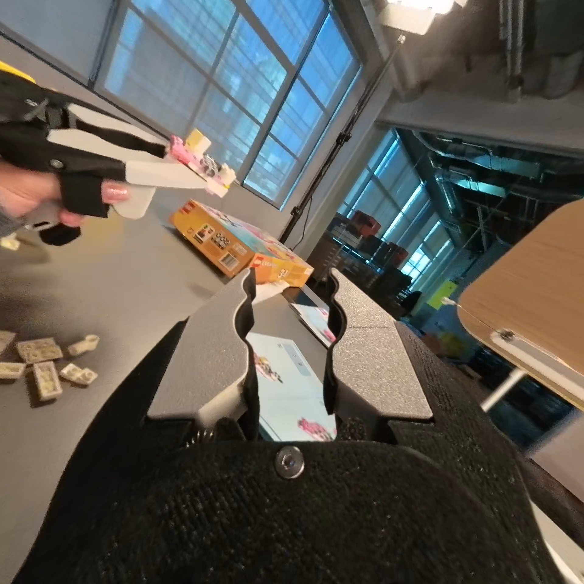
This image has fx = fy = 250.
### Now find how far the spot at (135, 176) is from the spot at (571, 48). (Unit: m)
3.023 metres

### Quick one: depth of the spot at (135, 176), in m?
0.182 metres

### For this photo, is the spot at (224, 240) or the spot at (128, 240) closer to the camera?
The spot at (128, 240)

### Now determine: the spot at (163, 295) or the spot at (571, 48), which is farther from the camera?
The spot at (571, 48)

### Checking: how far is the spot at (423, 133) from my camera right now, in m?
3.354 metres

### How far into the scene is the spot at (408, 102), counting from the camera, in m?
2.971 metres

